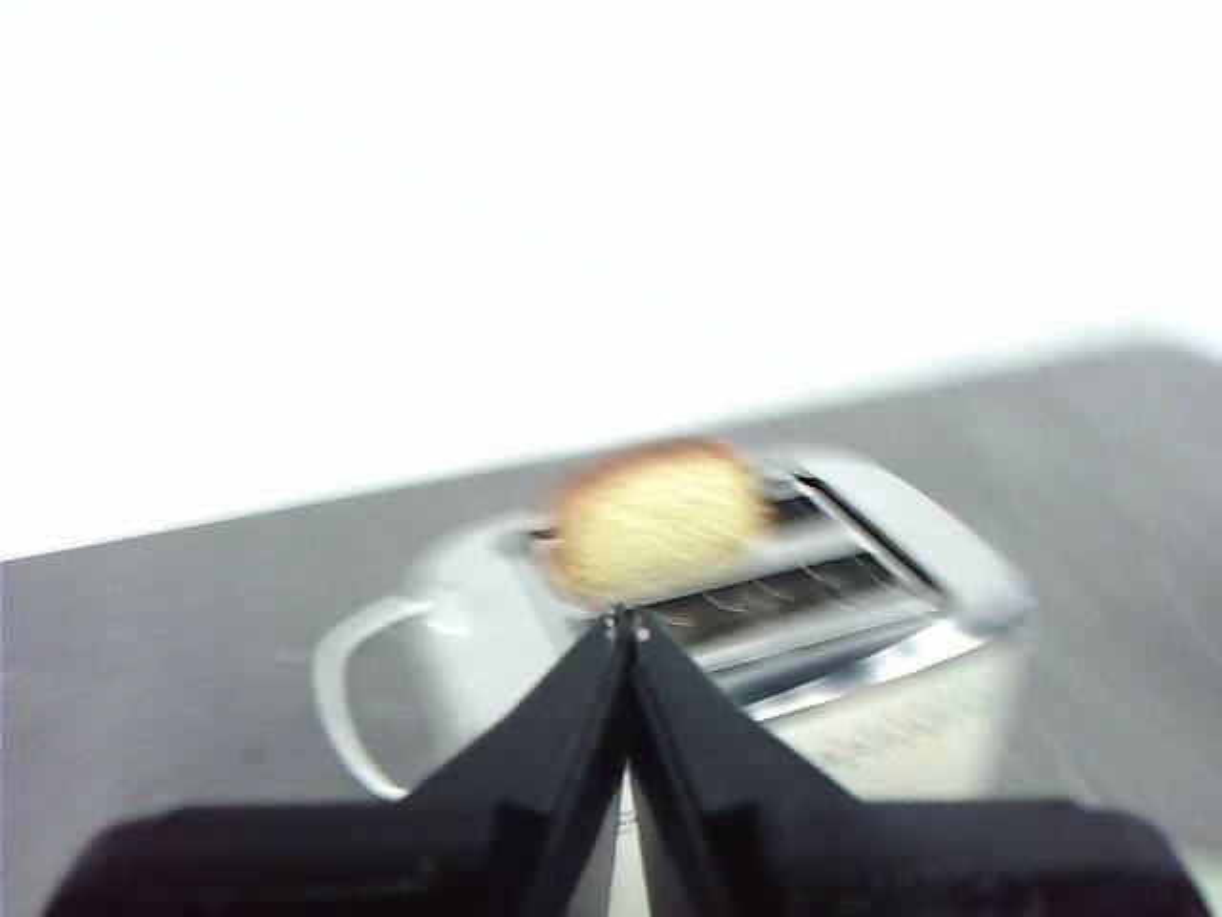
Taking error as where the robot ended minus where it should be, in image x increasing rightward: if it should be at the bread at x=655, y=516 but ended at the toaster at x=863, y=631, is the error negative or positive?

positive

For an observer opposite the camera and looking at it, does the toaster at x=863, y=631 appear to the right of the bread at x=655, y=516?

no

